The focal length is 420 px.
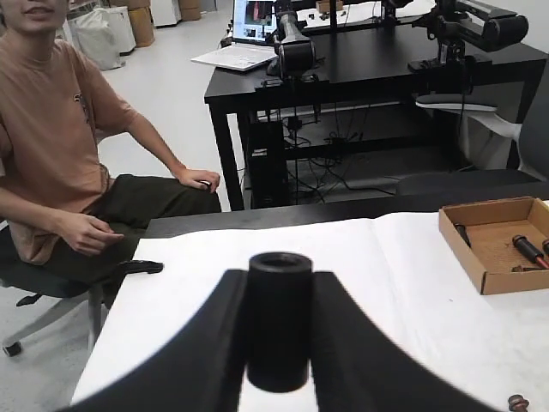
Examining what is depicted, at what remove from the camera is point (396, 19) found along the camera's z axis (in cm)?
211.1

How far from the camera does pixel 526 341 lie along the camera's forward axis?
1.649ft

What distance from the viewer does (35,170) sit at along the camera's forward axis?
1139 millimetres

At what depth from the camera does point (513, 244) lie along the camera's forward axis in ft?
2.112

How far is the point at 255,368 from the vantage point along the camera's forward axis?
111mm

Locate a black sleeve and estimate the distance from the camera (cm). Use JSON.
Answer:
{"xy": [279, 330], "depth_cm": 10.7}

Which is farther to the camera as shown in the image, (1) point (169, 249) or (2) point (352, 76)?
(2) point (352, 76)

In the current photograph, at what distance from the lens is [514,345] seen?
19.63 inches

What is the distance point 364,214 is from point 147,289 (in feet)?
1.268

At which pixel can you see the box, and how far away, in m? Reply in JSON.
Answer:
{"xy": [480, 275], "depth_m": 0.560}

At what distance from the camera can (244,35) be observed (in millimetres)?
1878

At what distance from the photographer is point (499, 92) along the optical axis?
4.811 feet

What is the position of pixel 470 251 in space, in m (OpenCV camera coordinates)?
(0.268, 0.087, 0.586)

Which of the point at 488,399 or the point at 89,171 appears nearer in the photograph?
the point at 488,399

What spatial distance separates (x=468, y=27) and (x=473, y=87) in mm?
251

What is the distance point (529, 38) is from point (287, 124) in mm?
1663

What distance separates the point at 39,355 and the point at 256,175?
1.039 meters

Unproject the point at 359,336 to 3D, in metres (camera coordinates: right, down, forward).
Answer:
(0.016, 0.029, 0.082)

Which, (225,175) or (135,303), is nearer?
(135,303)
